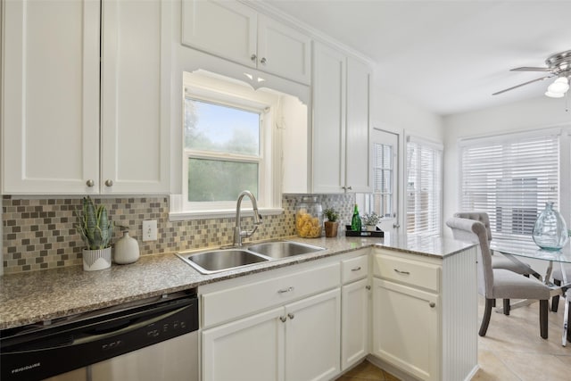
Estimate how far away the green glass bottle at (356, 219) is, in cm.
247.9
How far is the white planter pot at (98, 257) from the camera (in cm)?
136.2
